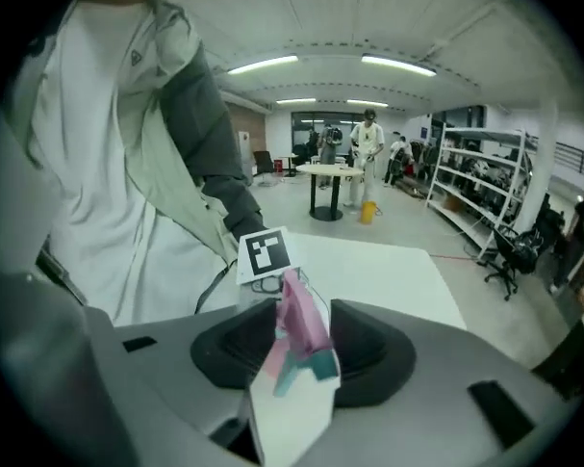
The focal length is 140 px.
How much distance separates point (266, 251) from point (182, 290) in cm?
17.1

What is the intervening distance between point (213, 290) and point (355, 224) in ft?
6.741

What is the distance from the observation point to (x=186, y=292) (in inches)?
8.56

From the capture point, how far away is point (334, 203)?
212.2 centimetres

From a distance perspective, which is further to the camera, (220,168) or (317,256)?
(317,256)

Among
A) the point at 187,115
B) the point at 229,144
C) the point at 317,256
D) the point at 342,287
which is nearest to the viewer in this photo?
the point at 187,115

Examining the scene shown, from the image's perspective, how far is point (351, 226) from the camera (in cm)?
196.9

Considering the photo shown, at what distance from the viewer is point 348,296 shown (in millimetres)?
295

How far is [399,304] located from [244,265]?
0.331m

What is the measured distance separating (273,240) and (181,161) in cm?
21.4

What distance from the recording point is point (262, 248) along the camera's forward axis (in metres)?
0.191

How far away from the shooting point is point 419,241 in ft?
5.226

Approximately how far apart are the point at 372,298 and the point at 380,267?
0.107 metres

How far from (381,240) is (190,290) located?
196.8 cm

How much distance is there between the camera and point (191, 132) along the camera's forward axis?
19.2 cm

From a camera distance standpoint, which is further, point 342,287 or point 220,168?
point 342,287

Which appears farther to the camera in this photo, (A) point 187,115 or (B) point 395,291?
(B) point 395,291

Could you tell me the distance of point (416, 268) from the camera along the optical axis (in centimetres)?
33.2

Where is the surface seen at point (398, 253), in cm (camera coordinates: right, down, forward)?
(32.9, 6.4, 38.5)

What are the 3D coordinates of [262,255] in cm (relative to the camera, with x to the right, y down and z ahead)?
(-3.9, 2.9, 18.8)

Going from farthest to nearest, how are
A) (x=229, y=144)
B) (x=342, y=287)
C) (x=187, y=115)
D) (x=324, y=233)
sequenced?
(x=324, y=233)
(x=342, y=287)
(x=229, y=144)
(x=187, y=115)

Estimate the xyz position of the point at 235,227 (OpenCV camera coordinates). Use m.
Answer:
(-0.108, -0.011, 0.268)

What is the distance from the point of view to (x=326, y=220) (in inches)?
83.17
